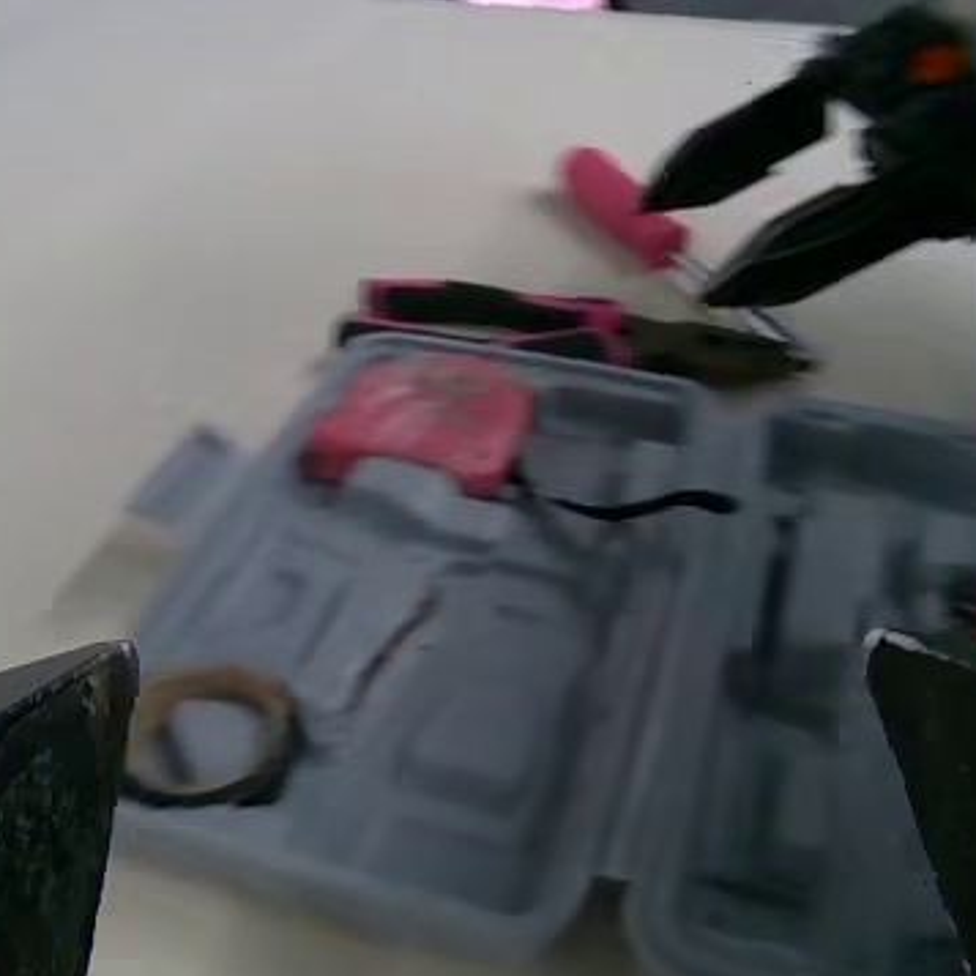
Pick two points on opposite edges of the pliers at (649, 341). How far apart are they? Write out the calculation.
Physical size ≈ 15.9 cm
Opposite edges: (362, 307), (810, 360)
Size in the image = sqrt((810 - 362)^2 + (360 - 307)^2) = 451 px
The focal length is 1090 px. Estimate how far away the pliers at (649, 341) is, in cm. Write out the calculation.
Depth = focal length * physical size / size in the image = 1090 * 15.9 / 451 = 38.4 cm
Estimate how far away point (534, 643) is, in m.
0.264
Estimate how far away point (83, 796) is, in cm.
8.8
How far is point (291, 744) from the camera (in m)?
0.243
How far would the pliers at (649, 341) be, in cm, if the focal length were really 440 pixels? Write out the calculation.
Depth = focal length * physical size / size in the image = 440 * 15.9 / 451 = 15.5 cm
